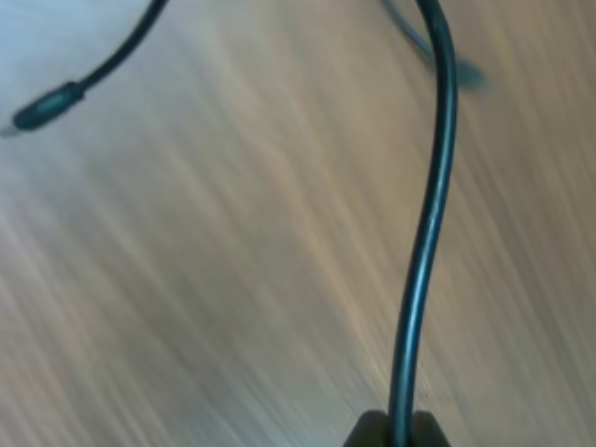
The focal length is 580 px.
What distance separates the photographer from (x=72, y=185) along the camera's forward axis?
12.69 inches

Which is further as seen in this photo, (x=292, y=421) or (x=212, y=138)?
(x=292, y=421)

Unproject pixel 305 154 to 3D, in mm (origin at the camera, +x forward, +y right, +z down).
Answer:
(357, 6, -41)

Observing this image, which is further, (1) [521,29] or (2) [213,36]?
(1) [521,29]

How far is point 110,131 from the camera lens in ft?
1.062

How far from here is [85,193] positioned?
325mm

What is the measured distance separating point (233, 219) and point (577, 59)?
279 millimetres

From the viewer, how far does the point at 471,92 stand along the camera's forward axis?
385 millimetres

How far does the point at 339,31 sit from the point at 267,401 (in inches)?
9.17

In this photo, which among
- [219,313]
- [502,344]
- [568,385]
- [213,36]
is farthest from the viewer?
[568,385]

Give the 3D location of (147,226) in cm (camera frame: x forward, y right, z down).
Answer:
(33.6, -8.0, 0.2)

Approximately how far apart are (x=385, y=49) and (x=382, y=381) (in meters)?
0.222

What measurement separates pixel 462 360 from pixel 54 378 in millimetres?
263

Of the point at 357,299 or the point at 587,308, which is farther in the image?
the point at 587,308

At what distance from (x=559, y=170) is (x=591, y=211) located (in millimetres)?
50

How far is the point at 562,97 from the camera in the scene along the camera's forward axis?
0.409 meters

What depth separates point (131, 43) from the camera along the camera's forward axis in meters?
0.320

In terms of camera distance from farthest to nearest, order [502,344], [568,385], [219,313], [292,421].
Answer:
[568,385]
[502,344]
[292,421]
[219,313]

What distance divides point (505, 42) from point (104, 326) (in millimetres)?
311

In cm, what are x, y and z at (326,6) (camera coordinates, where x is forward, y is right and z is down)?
(34.7, 1.8, -12.8)

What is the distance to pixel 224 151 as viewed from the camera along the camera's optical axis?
342 millimetres

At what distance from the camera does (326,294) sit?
1.228ft

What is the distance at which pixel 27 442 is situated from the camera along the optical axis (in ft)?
1.101
